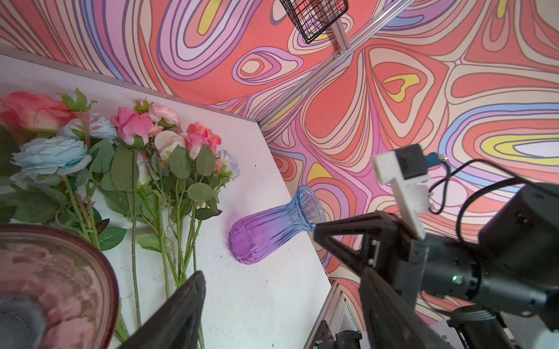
Estimate the distance between the camera and the spot at pixel (314,58).
A. 46.2 cm
B. 17.9 cm
C. 74.3 cm
D. 28.8 cm
C. 74.3 cm
Estimate the distance between the camera and the spot at pixel (148,92).
A. 110.0 cm
B. 23.5 cm
C. 50.9 cm
C. 50.9 cm
Estimate the distance between the camera and the spot at pixel (399,300).
A. 23.3 cm
B. 41.9 cm
C. 7.3 cm
D. 13.0 cm
C. 7.3 cm
Estimate the distance between the camera and the spot at pixel (446,105).
A. 60.8 cm
B. 105.2 cm
A. 60.8 cm
Estimate the distance between the camera and the spot at pixel (146,149).
A. 71.2 cm
B. 36.3 cm
B. 36.3 cm
Estimate the distance between the camera and the spot at pixel (193,167).
A. 39.6 cm
B. 125.9 cm
C. 70.6 cm
A. 39.6 cm
What's the depth to the spot at pixel (413,95)?
A. 181.7 cm
B. 65.1 cm
C. 108.8 cm
D. 39.0 cm
B. 65.1 cm
I want to know how far the spot at pixel (146,149) is from the spot at pixel (446,105).
A. 82.0 cm
B. 129.7 cm
A. 82.0 cm
